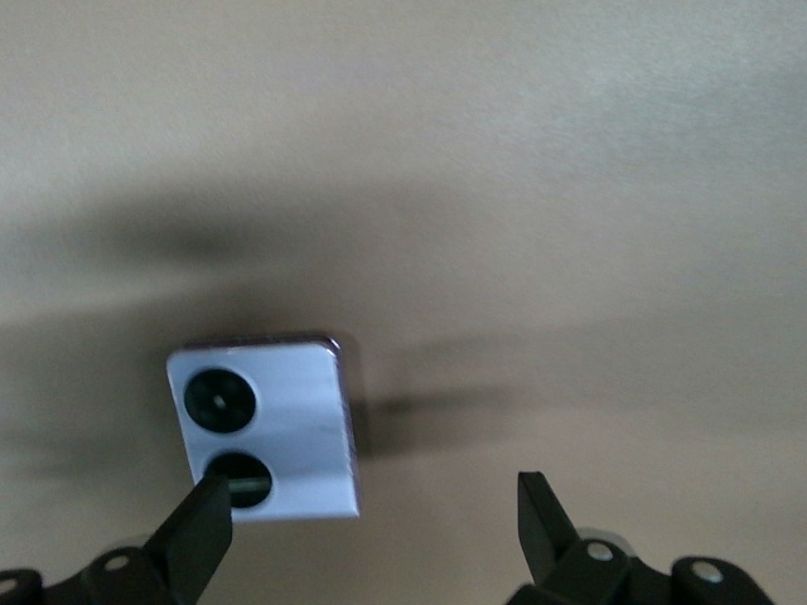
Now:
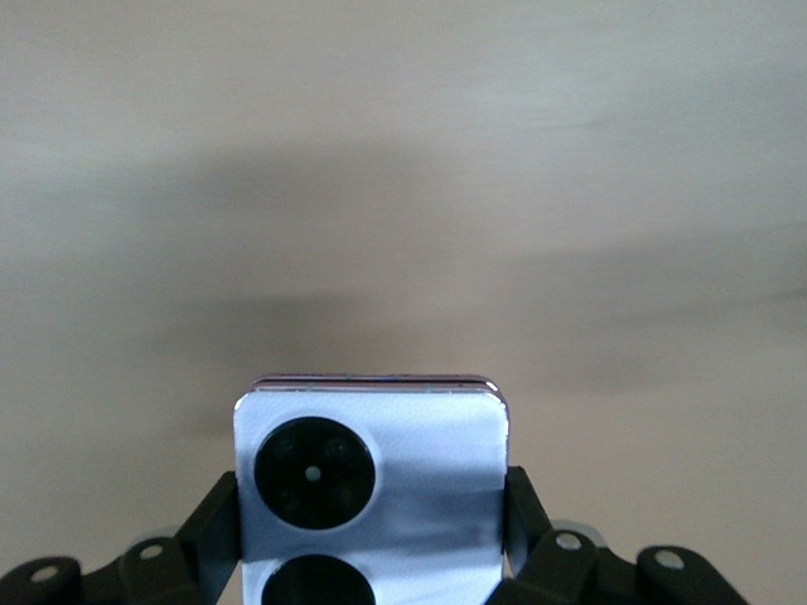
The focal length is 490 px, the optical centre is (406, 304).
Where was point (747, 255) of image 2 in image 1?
out of view
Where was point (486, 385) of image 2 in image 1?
moved
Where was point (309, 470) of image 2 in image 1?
moved
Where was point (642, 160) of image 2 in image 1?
out of view
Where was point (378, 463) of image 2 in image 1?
moved
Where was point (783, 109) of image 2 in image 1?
out of view
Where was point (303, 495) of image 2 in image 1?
moved
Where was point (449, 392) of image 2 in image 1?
moved
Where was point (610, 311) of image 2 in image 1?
out of view
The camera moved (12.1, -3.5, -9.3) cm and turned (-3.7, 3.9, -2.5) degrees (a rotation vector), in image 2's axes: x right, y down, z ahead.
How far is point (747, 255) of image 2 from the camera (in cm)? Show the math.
In image 1: out of view, so can't triangulate
Depth by eye ≈ 28.2 cm
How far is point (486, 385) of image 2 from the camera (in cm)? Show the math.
In image 1: it moved, so can't triangulate
Depth by eye ≈ 14.0 cm
